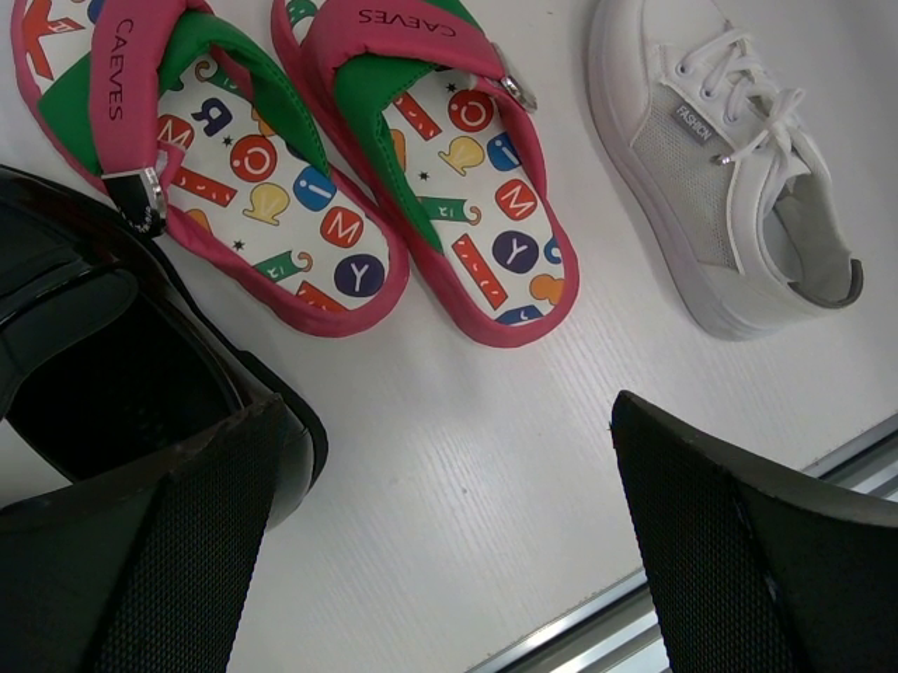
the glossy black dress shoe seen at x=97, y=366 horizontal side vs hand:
Left
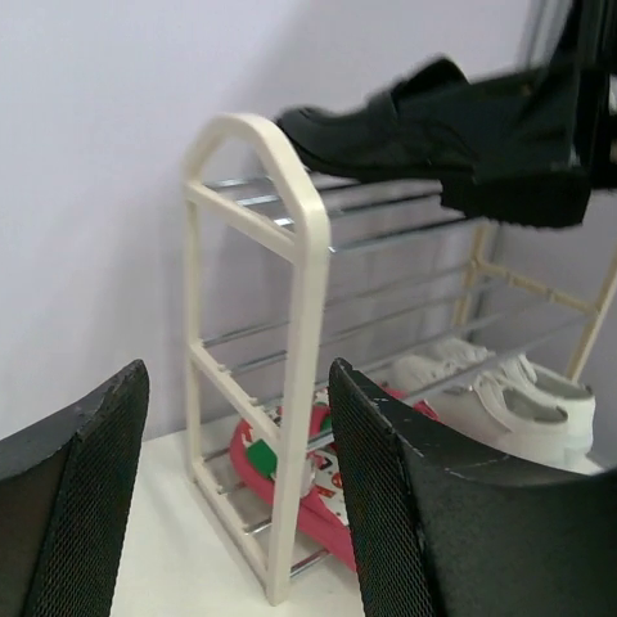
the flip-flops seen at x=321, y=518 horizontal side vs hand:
Right
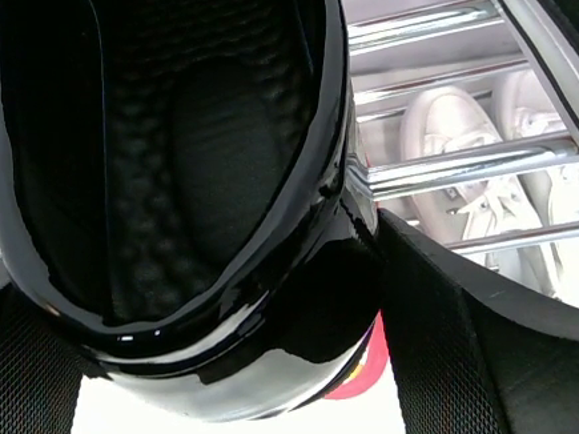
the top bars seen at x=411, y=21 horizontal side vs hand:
Right
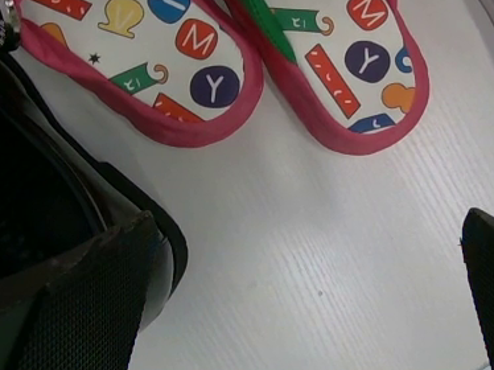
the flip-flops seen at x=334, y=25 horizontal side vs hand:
Right
